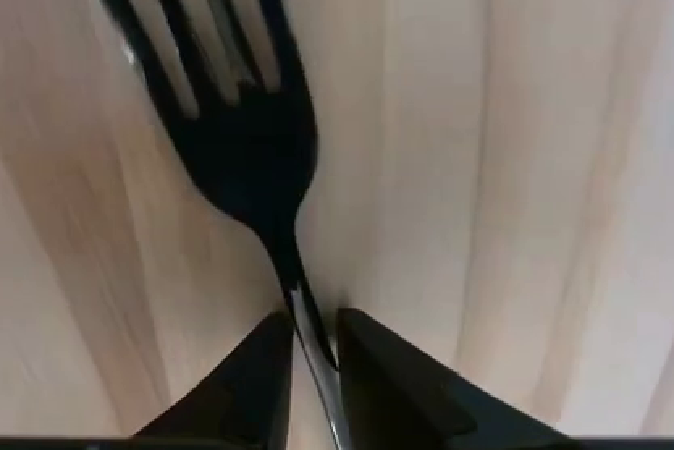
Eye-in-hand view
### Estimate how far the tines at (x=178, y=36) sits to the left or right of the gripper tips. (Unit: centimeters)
left by 2.4 centimeters

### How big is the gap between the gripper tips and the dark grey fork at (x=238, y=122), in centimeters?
4.7 centimeters

